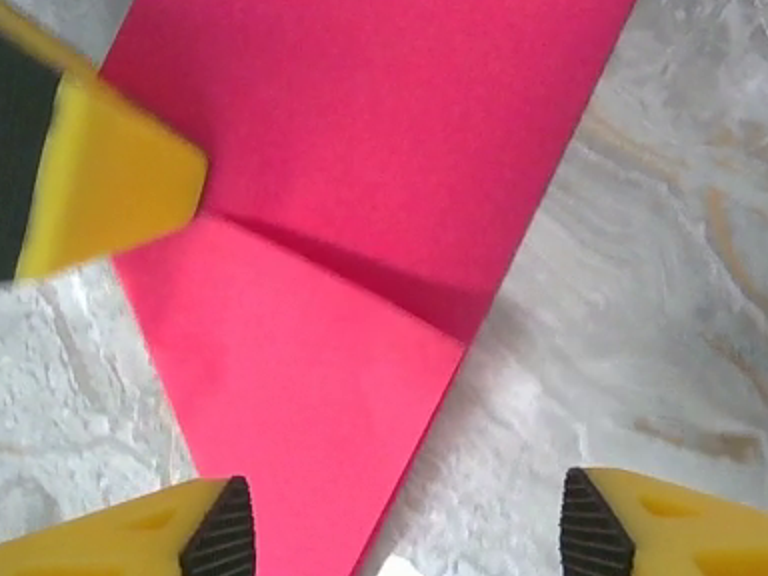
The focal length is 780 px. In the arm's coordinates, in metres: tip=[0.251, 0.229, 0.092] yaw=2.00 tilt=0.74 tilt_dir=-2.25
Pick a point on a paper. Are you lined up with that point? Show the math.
Paper: at (381, 9)
Spot straight below the gripper: (548, 451)
Offset right in the image ~ -0.027 m
Offset up in the image ~ 0.097 m
Image right, in the arm's axes = (cos(yaw), sin(yaw)) = (cos(2.00), sin(2.00)) = (-0.416, 0.909)
Image up, in the arm's axes = (-sin(yaw), cos(yaw)) = (-0.909, -0.416)
Move = offset right * image right + offset up * image up = -0.027 * (-0.416, 0.909) + 0.097 * (-0.909, -0.416) = (-0.077, -0.065) m
Goal = tip + move = (0.251, 0.229) + (-0.077, -0.065) = (0.174, 0.164) m
Distance to move = sqrt((-0.077)**2 + (-0.065)**2) = 0.101 m
Lined up (within 0.02 m)? 0.101 >= 0.02, so no
